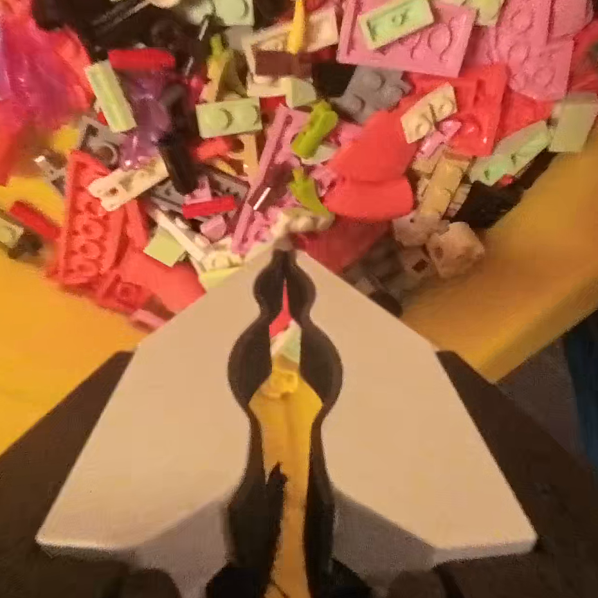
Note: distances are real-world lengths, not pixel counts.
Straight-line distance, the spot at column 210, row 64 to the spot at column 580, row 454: 170.4 cm.
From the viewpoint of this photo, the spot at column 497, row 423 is 8.2 cm away.
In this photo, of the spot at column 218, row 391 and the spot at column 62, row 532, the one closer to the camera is the spot at column 62, row 532.
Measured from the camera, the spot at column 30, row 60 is 12.4 cm away.
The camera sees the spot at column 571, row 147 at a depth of 16.0 cm.
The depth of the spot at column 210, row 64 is 13.0 cm.
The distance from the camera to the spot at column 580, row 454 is 151.8 cm.
